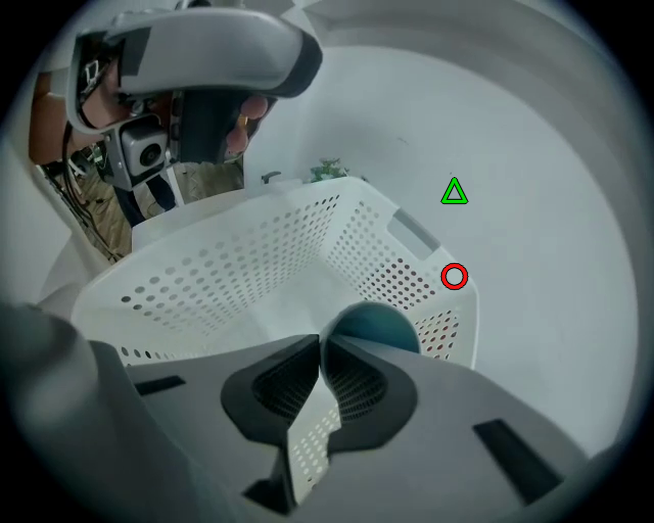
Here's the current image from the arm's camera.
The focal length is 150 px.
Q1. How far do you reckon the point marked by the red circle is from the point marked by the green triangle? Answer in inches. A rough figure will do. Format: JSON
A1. {"estimate_in": 12}

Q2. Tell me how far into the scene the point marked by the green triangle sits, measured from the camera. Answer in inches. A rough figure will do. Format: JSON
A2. {"estimate_in": 13}

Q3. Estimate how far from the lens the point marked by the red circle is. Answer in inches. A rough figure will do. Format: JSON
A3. {"estimate_in": 7}

